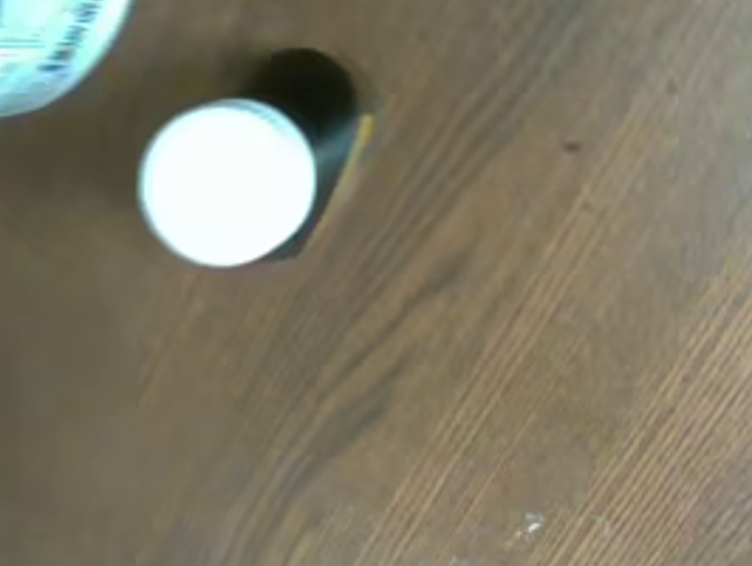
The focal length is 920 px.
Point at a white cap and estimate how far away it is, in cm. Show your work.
Position in the image: (233, 159)
Endpoints: (139, 182), (315, 182)
Size in the image = 315 - 139 = 176 px
True size ~ 3.2 cm
Depth = focal length * true size / size in the image = 920 * 3.2 / 176 = 16.7 cm
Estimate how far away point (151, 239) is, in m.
0.289
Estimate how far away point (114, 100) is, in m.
0.283
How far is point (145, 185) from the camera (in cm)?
17.0
